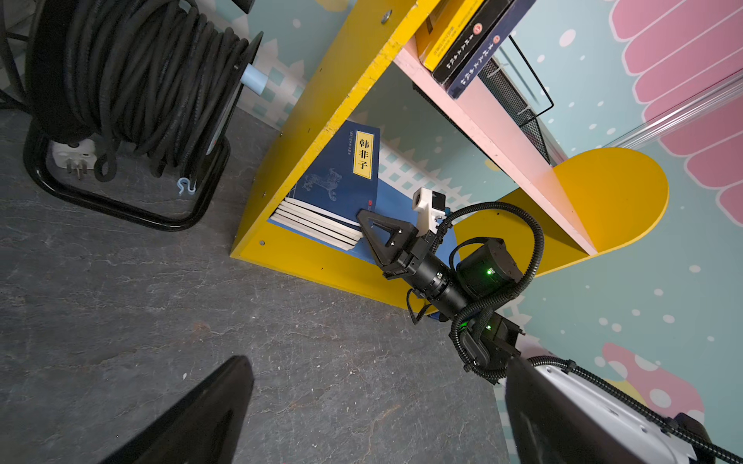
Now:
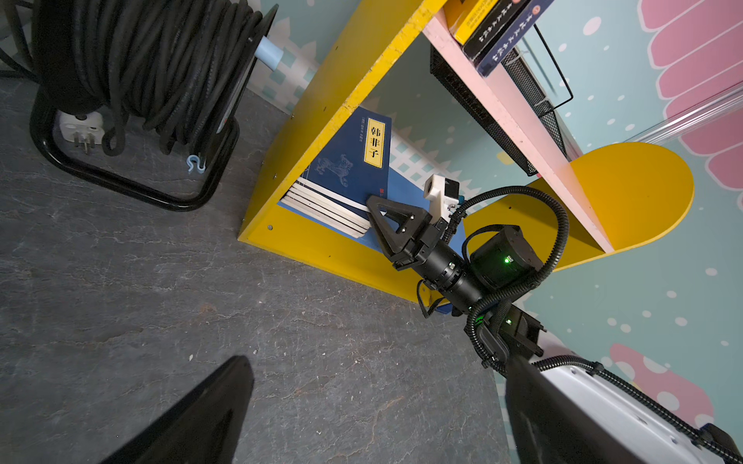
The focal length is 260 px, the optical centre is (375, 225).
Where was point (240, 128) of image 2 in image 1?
[231, 146]
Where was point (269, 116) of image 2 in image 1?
[259, 133]
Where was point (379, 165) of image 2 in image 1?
[368, 176]
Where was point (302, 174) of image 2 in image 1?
[289, 193]
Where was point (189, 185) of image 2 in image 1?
[180, 204]
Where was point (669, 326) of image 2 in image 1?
[658, 324]
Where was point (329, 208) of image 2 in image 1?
[319, 223]
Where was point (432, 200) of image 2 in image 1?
[420, 212]
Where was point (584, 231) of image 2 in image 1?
[567, 235]
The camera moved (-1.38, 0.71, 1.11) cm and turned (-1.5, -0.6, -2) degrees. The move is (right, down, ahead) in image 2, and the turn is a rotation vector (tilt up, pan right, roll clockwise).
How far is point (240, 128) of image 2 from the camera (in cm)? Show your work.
In image 1: (231, 146)
Lens distortion: small
Without the rotation = (231, 146) rotated by (1.5, 0.6, 2) degrees = (236, 134)
Shift in y = 134 - 128 = 6 px, too small to triangulate
Depth by eye: about 52.0 cm
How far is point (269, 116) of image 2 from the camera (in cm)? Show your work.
In image 1: (259, 133)
Lens distortion: small, but non-square pixels can throw off triangulation
Depth by eye: about 58.3 cm
